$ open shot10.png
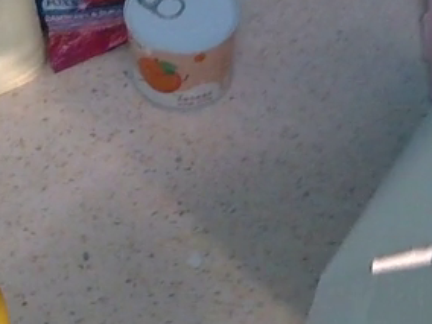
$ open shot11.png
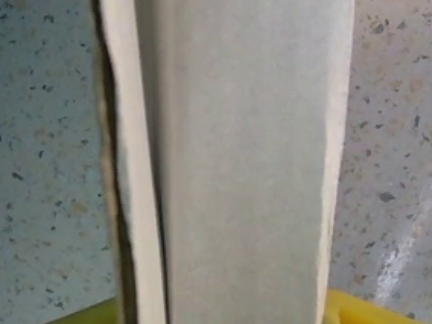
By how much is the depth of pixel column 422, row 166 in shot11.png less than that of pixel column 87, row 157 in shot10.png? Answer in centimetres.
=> 18.7 cm
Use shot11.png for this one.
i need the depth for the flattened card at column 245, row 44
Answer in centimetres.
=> 6.1 cm
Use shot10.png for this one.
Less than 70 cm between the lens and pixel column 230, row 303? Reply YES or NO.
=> YES
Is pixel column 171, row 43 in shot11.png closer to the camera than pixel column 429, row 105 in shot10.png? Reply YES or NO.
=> YES
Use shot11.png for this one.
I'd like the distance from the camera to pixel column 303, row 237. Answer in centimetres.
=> 6.7 cm
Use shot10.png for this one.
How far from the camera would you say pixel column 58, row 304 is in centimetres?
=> 33.8 cm
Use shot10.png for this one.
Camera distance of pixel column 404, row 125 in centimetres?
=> 41.1 cm
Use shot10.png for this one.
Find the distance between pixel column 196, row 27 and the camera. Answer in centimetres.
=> 37.4 cm
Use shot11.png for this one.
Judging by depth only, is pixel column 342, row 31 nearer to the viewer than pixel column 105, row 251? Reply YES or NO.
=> YES
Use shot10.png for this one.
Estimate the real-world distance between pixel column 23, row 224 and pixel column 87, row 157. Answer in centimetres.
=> 5.8 cm
